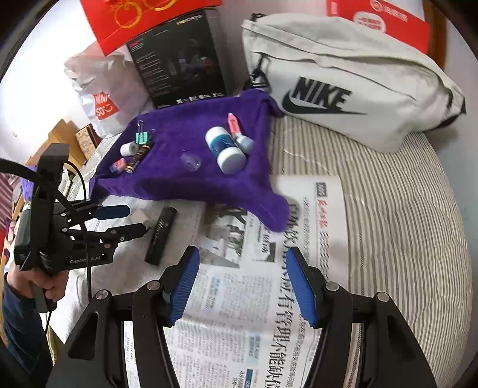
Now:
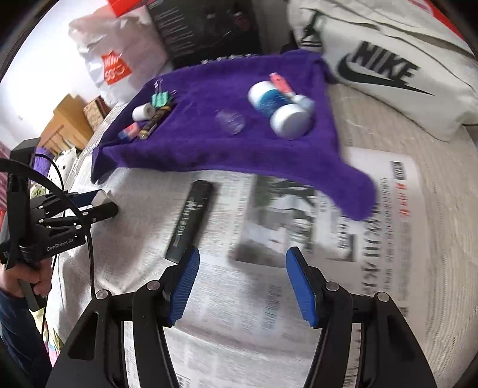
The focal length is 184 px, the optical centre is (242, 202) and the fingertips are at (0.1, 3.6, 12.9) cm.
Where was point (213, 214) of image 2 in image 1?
[176, 231]
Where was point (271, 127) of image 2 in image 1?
[218, 165]
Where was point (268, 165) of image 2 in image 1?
[214, 195]
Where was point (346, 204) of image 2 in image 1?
[266, 220]
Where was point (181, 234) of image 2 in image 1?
[154, 244]
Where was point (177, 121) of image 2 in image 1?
[154, 159]
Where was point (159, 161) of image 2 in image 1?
[142, 192]
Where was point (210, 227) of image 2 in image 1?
[174, 240]
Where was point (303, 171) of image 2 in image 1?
[235, 198]
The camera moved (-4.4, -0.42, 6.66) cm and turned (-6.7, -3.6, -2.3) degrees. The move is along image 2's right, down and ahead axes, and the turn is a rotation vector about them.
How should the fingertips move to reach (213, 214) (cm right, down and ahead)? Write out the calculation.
In image 1: (176, 231)
Lens distortion: too large to triangulate
Depth by eye ≈ 16.3 cm
Right of the camera = (x - centre x) · depth / focal length = (213 - 242) · 16.3 / 184 = -2.6 cm
Down from the camera = (y - centre y) · depth / focal length = (214 - 202) · 16.3 / 184 = 1.1 cm
Offset = (right, down, depth) - fingertips = (-2.6, 1.1, 16.3) - (0.1, 3.6, 12.9) = (-2.7, -2.5, 3.4) cm
Is that point where the fingertips would close? no
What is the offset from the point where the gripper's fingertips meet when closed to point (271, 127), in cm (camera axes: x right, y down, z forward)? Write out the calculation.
In image 1: (218, 165)
Lens distortion: small
Corrected for the turn = (218, 165) rotated by (6.7, 3.6, 2.3) degrees = (231, 142)
Disparity in x = 231 - 271 = -40 px
Pixels from centre = 231 - 242 = -11 px
Depth = (focal length · move right - pixels from centre · move ahead) / disparity = (184 · (-4.4) - (-11) · 6.66) / (-40) = (-809.6 - (-73.26)) / (-40) = -736.34 / (-40) = 18.4 cm
Right of the camera ≈ 3.0 cm
Down from the camera ≈ -8.0 cm
Offset = (right, down, depth) - fingertips = (3.0, -8.0, 18.4) - (0.1, 3.6, 12.9) = (2.9, -11.6, 5.5) cm
Is that point where the fingertips would close? no
